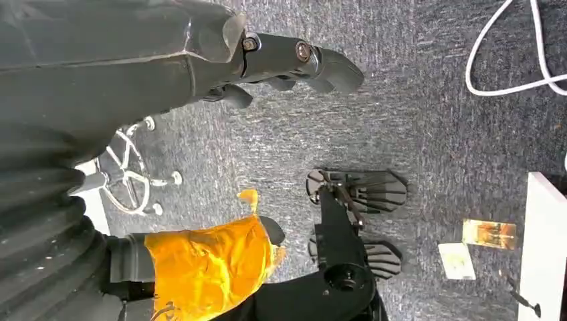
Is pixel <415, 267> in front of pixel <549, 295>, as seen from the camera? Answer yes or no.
no
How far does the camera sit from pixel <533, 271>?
roughly 510 mm
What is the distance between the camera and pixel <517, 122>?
roughly 506 mm
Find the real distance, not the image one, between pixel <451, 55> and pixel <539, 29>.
roughly 124 mm
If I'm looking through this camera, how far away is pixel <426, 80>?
roughly 559 mm
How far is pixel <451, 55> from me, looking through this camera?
roughly 527 mm
